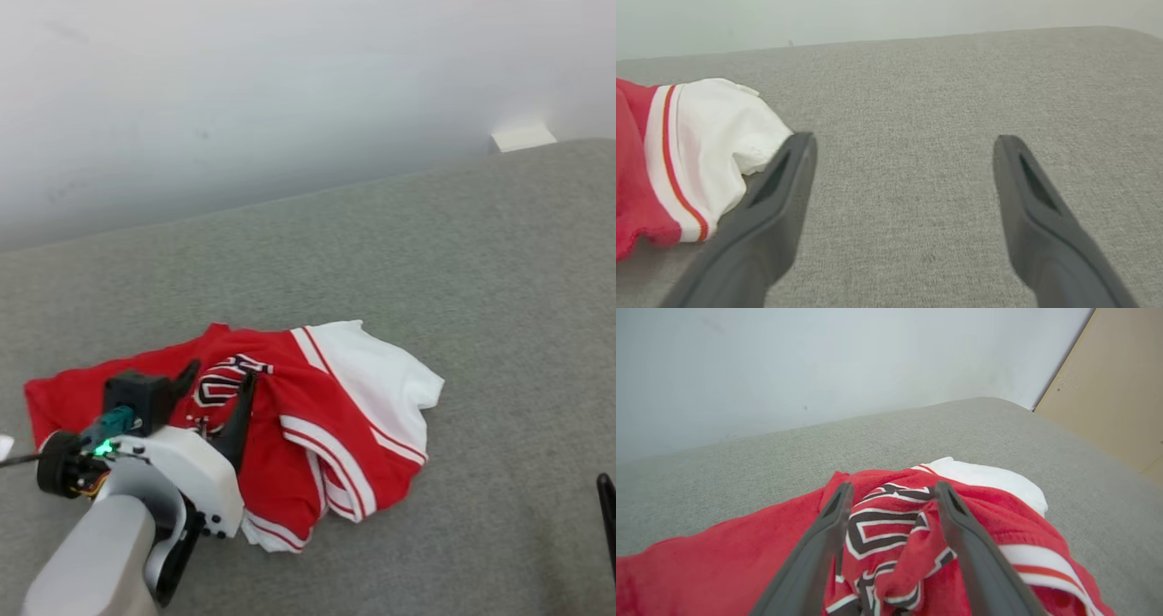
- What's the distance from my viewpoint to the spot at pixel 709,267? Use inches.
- ~3.0 inches
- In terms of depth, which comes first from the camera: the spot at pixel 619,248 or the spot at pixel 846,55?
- the spot at pixel 619,248
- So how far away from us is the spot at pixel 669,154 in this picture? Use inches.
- ~10.1 inches
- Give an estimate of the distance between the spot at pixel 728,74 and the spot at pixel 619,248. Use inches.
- ~8.9 inches
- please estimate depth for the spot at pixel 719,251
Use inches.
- ~3.1 inches
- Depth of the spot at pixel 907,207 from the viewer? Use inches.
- ~10.0 inches
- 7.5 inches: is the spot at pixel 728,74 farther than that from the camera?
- yes
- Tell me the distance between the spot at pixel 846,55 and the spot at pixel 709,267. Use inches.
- ~14.6 inches
